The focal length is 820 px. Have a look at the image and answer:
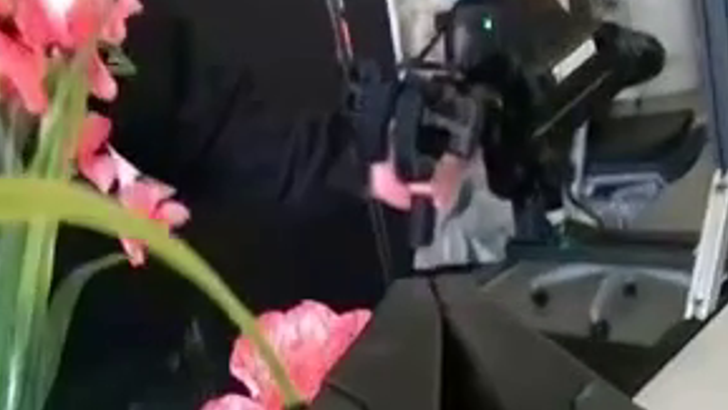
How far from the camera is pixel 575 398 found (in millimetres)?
71

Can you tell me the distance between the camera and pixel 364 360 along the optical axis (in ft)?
0.259

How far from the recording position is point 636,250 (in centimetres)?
92.1

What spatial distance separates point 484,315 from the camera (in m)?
0.091

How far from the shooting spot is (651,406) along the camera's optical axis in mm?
605

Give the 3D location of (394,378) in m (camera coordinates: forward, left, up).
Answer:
(0.075, -0.003, -0.016)

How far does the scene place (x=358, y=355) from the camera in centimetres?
8.0

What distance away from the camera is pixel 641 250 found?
0.916 m

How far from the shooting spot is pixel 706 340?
0.695m

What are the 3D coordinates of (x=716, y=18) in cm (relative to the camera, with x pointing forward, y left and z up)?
(75.2, -32.3, 17.1)

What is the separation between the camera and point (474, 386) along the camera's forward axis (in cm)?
7.8

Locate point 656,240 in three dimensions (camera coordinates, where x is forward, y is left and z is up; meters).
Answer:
(0.932, -0.329, -0.039)
